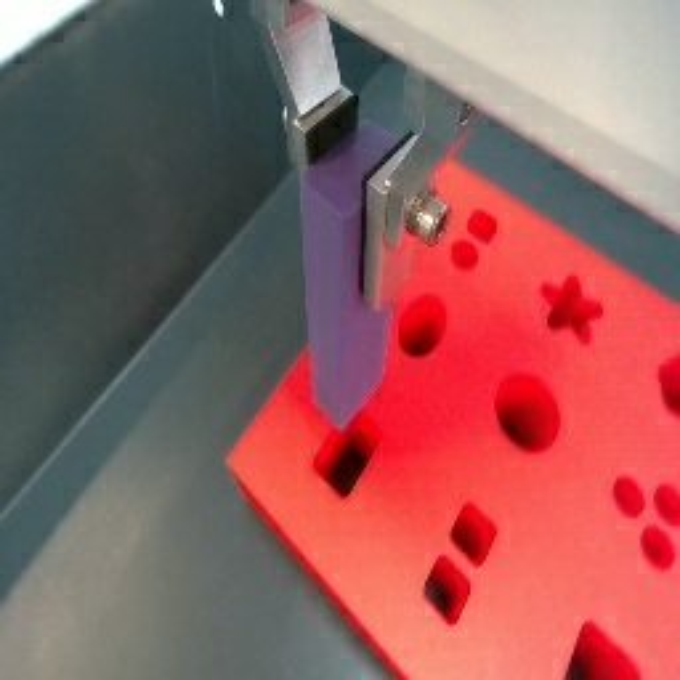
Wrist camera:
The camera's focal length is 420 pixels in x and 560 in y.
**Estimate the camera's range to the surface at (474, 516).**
21.2cm

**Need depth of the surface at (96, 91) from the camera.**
24.1cm

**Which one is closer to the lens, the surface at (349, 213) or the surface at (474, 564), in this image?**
The surface at (349, 213)

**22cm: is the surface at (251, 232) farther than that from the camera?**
Yes

